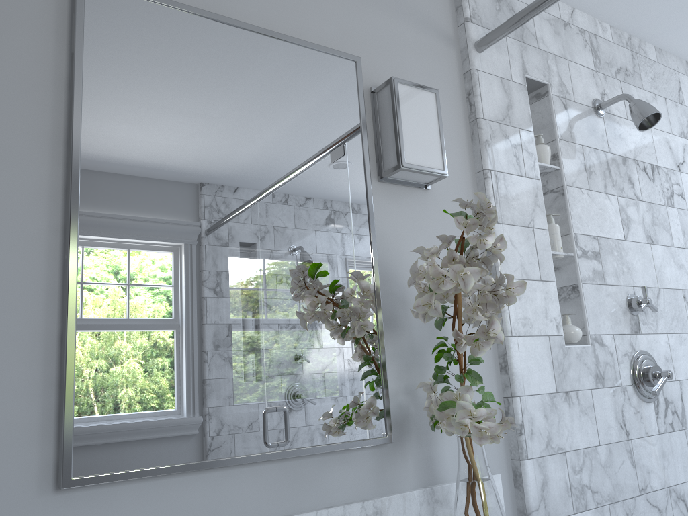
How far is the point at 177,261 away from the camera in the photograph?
3.86ft

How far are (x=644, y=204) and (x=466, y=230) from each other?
170 inches

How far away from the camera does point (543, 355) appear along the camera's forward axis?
14.7 feet

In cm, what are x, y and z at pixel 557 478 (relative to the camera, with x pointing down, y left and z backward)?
(146, -142, -397)

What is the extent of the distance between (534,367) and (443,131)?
3.19 metres

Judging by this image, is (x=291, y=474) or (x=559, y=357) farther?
(x=559, y=357)

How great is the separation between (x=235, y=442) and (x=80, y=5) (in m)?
0.91

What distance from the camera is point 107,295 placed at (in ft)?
3.57

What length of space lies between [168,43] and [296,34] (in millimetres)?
360

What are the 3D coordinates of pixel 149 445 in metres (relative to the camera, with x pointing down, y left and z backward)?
(0.34, 0.35, -1.07)

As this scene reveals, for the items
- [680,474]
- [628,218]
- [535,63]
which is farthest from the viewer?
[535,63]

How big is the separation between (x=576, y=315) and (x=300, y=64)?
148 inches

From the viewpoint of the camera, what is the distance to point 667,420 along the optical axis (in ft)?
13.0

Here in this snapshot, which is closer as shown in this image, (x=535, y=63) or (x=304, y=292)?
(x=304, y=292)

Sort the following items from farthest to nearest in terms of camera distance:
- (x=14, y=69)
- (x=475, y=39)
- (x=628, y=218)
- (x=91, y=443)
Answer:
(x=628, y=218)
(x=475, y=39)
(x=14, y=69)
(x=91, y=443)

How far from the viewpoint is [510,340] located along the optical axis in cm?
163

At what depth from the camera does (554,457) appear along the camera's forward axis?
4.05 m

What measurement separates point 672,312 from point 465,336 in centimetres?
378

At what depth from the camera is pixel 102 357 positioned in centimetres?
106

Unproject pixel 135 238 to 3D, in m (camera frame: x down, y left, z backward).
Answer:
(-0.04, 0.40, -1.14)

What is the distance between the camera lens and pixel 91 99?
3.77ft

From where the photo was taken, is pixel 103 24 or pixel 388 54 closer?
pixel 103 24

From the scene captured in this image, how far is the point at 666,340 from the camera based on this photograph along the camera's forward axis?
168 inches
